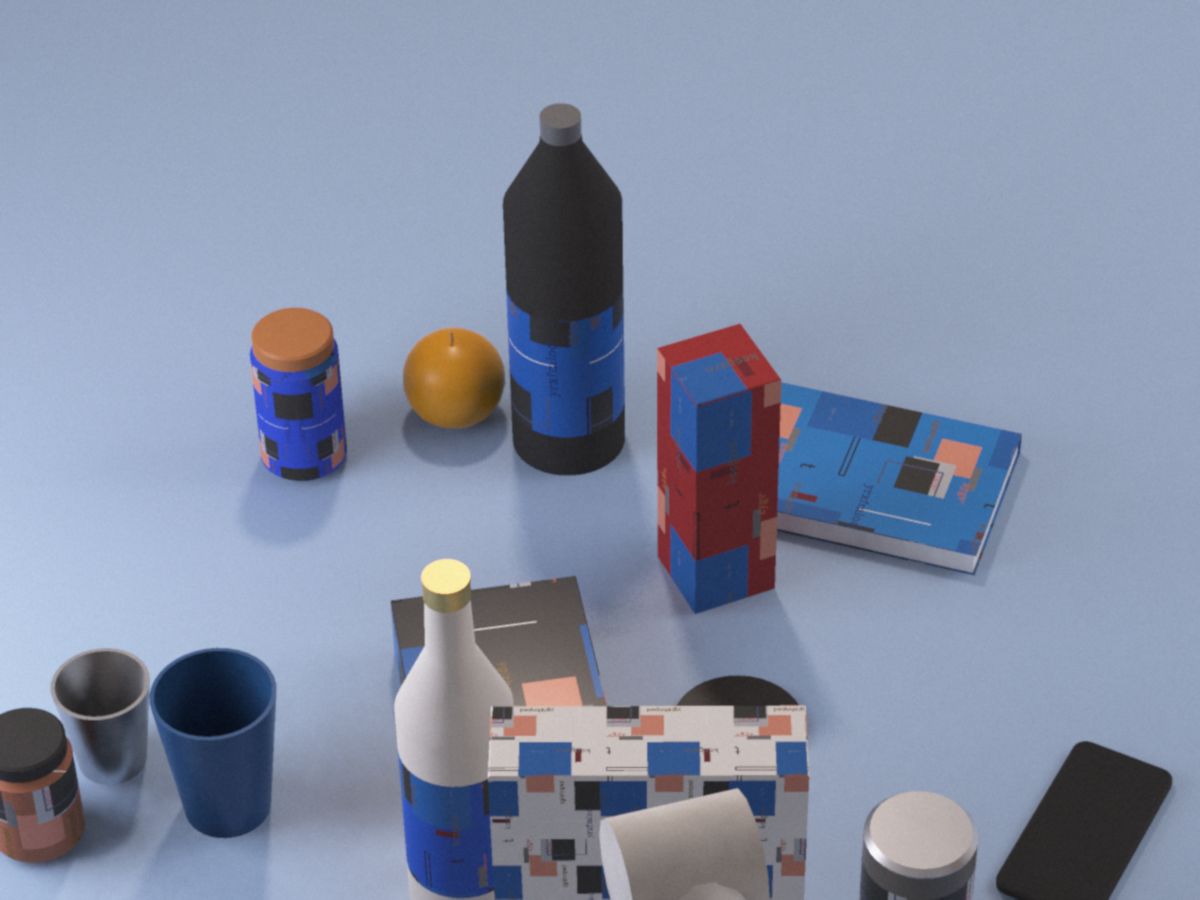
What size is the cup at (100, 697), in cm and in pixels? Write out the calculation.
Actual size ≈ 9.4 cm
Edge pixels: (100, 648), (100, 783)
Size in the image = 783 - 648 = 135 px
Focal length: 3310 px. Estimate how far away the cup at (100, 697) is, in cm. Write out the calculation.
Distance from the camera = focal length × actual size / size in the image = 3310 × 9.4 / 135 = 230.5 cm
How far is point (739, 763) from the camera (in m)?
1.918
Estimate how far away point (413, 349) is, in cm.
256.7
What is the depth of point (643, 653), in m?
2.406
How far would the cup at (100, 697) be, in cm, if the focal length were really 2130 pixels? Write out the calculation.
Distance from the camera = focal length × actual size / size in the image = 2130 × 9.4 / 135 = 148.3 cm
